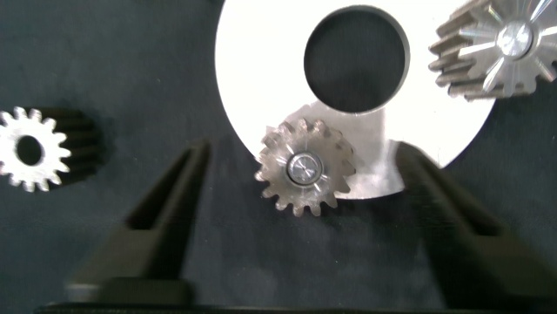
When you look at this picture and think about how far things are from the camera, which would you say is nearer, pixel x=66, y=208 or the white disc seen at x=260, y=78?
white disc seen at x=260, y=78
When you look at this picture and think about how far things are from the camera, which would you say is nearer, pixel x=431, y=205 or pixel x=317, y=254?
pixel x=431, y=205
When you look at this picture and think about how far things are from the camera, which would you say is nearer, pixel x=239, y=273 or pixel x=335, y=119?
pixel x=335, y=119
